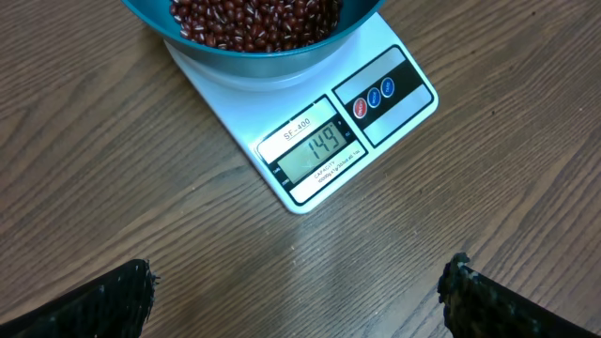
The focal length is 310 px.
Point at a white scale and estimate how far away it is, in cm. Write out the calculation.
Position in the image: (314, 121)
Edges: (231, 133), (382, 19)
Size in pixels = sqrt((382 - 231)**2 + (133 - 19)**2) = 189 px
Actual size ~ 15.1 cm
Distance = focal length * actual size / size in pixels = 310 * 15.1 / 189 = 24.8 cm
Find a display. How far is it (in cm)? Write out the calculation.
Position in the image: (322, 145)
Edges: (284, 173), (339, 132)
Size in pixels = sqrt((339 - 284)**2 + (173 - 132)**2) = 69 px
Actual size ~ 5.2 cm
Distance = focal length * actual size / size in pixels = 310 * 5.2 / 69 = 23.4 cm
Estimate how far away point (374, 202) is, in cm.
24.3
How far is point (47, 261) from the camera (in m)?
0.212
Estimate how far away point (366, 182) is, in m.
0.244
